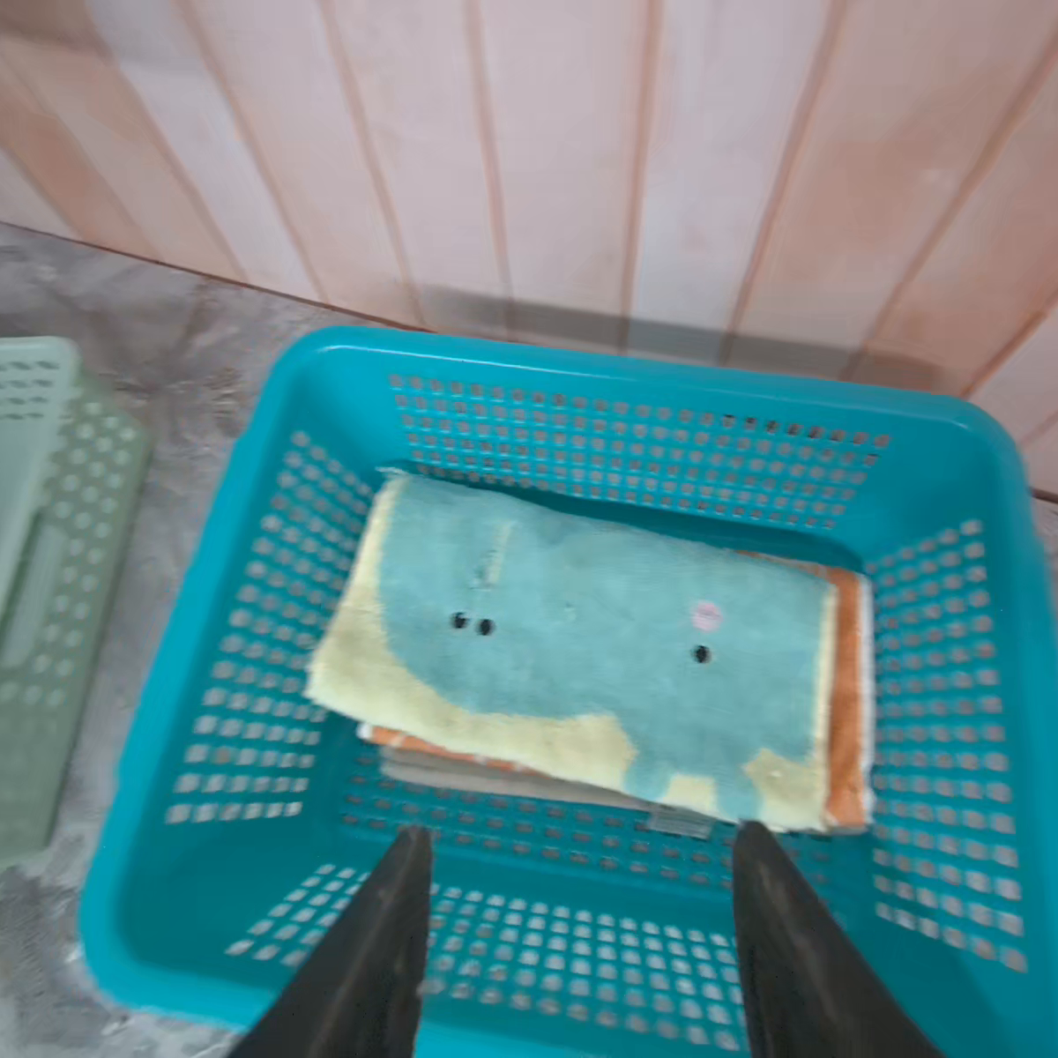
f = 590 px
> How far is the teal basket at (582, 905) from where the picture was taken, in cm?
Roughly 28 cm.
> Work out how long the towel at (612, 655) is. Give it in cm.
Roughly 25 cm.
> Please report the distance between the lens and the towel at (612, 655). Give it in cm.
Roughly 31 cm.
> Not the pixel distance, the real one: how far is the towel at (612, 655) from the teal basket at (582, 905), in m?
Roughly 0.11 m.
